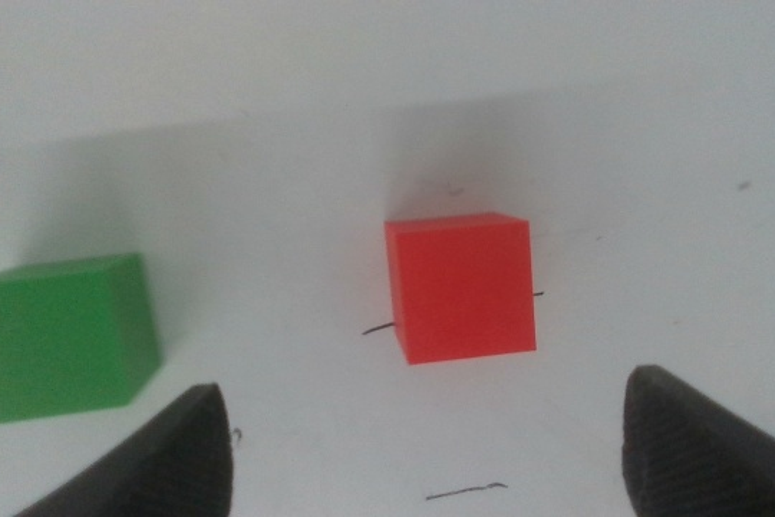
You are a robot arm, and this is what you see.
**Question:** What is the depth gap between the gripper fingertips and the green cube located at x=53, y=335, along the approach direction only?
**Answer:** 3.7 in

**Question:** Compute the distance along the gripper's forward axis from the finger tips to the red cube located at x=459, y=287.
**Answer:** 3.5 in

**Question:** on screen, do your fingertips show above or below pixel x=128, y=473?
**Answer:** above

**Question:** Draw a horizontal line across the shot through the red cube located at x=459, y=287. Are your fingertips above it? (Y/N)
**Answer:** N

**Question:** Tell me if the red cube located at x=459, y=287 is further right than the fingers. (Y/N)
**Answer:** Y

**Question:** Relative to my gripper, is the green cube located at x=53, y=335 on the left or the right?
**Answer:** left

